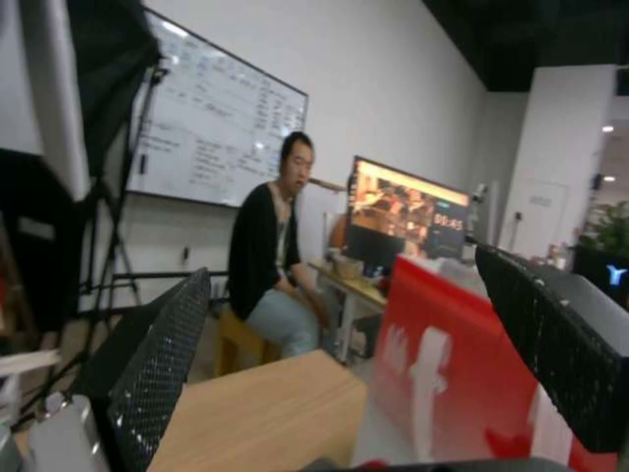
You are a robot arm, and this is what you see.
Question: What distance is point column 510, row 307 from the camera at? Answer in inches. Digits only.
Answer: 3.9

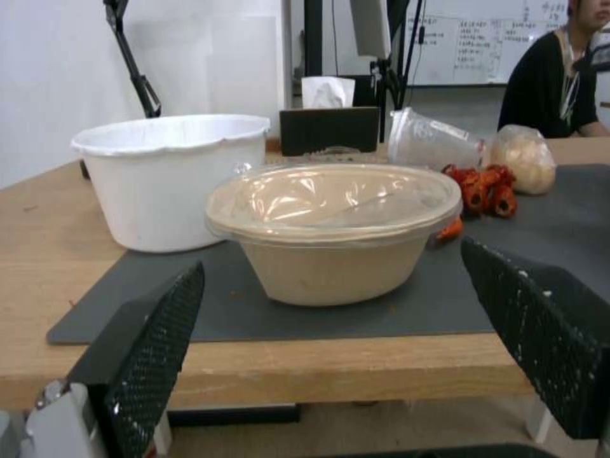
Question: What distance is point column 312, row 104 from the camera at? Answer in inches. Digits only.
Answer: 28.7

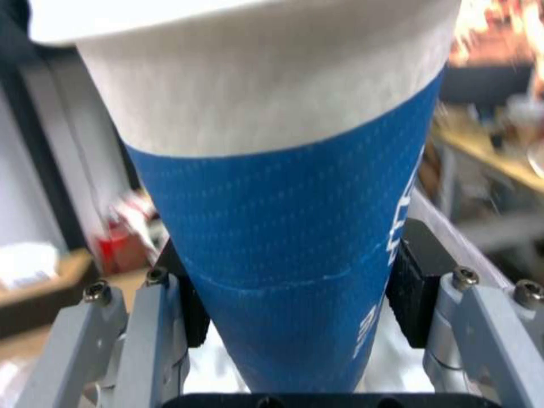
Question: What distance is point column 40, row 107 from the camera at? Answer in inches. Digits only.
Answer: 30.2

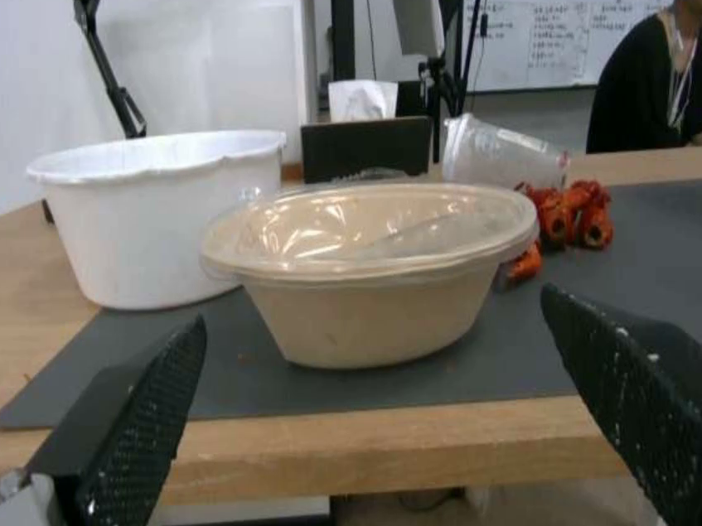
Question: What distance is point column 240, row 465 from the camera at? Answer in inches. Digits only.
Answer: 7.6

